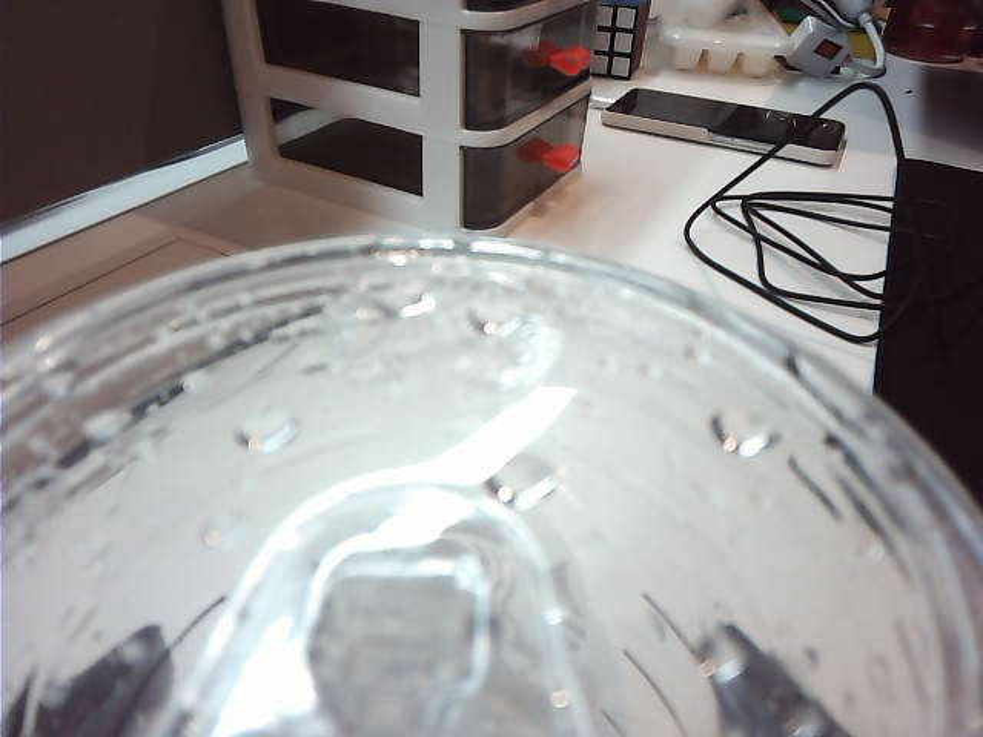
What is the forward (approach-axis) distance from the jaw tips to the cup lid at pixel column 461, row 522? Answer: 9.6 cm along the approach axis.
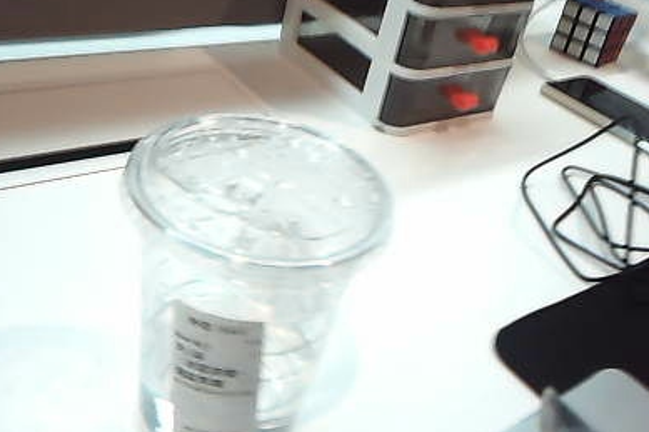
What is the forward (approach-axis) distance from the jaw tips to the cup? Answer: 11.8 cm along the approach axis.
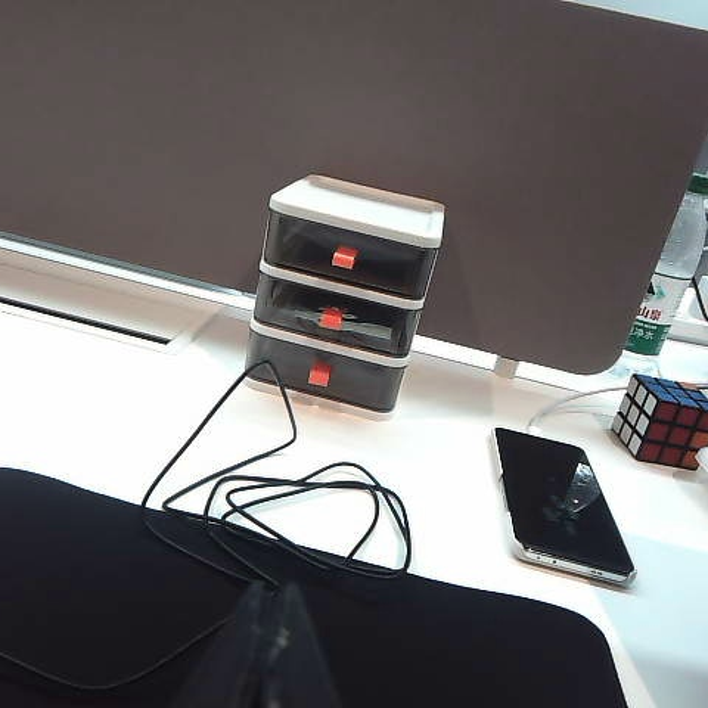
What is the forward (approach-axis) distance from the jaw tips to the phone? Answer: 27.9 cm along the approach axis.
